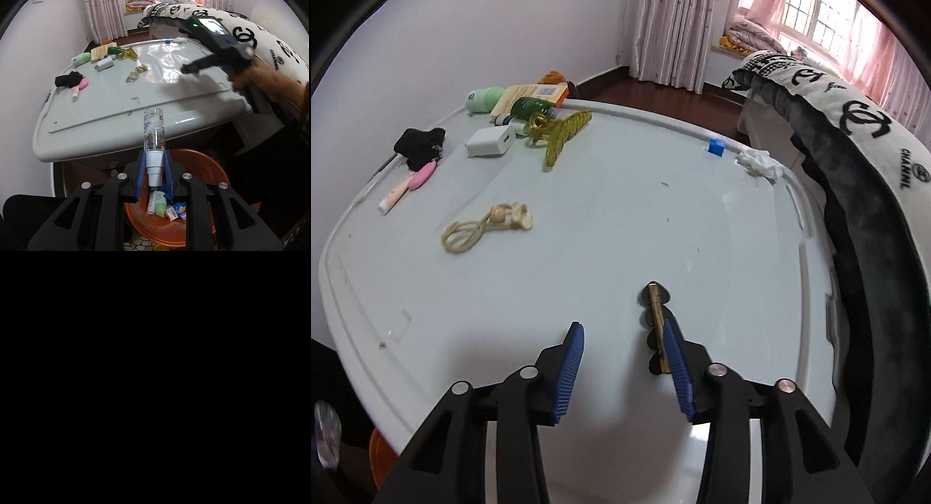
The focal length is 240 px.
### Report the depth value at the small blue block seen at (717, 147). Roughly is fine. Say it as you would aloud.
Two hundred thirty-six millimetres

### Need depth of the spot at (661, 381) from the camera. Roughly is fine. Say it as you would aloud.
One hundred twenty-four millimetres

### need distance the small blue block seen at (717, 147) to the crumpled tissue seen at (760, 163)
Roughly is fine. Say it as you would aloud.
Fifty-four millimetres

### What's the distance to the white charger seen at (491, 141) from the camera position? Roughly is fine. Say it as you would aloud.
Two hundred thirteen millimetres

